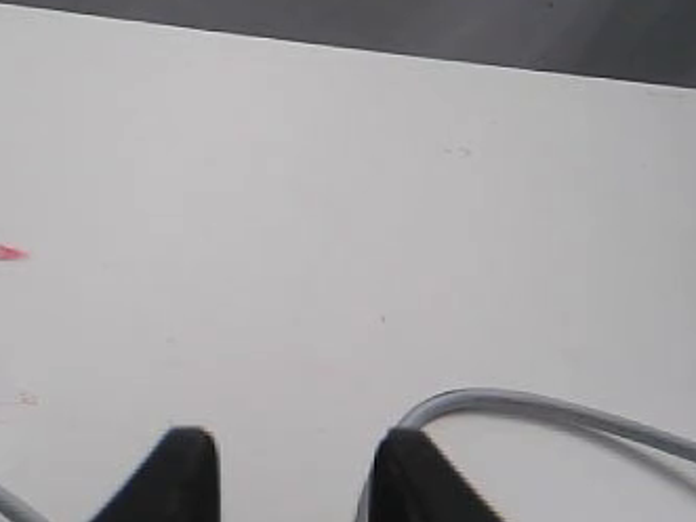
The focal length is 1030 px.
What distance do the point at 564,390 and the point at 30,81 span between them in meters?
0.364

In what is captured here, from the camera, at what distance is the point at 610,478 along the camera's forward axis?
0.388 metres

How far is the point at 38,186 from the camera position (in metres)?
0.509

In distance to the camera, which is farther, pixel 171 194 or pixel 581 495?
pixel 171 194

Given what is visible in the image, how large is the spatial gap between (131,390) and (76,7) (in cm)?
94.3

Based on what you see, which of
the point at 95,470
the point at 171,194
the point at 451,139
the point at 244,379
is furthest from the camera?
the point at 451,139

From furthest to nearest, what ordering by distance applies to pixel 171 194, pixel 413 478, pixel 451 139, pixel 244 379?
pixel 451 139
pixel 171 194
pixel 244 379
pixel 413 478

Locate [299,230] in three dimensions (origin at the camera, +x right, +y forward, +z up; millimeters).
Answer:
(-23, 501, 15)

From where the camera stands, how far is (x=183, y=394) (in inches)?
15.64

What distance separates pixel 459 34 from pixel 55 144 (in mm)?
774

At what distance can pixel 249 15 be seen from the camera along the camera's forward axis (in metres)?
1.226

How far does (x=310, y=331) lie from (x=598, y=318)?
0.425 ft

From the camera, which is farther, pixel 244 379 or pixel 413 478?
pixel 244 379

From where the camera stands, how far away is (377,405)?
15.92 inches

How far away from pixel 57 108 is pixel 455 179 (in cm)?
22.7

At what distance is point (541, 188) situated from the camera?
0.556m

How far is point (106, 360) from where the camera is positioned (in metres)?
0.408

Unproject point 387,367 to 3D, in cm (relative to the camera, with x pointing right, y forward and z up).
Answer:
(1.6, 42.4, -4.3)

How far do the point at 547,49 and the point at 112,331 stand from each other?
927mm

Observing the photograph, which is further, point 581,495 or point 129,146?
point 129,146

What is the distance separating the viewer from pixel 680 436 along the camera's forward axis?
0.412m

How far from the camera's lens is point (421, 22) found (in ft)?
4.024

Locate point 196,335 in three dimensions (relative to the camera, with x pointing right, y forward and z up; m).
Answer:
(-0.063, 0.426, -0.031)
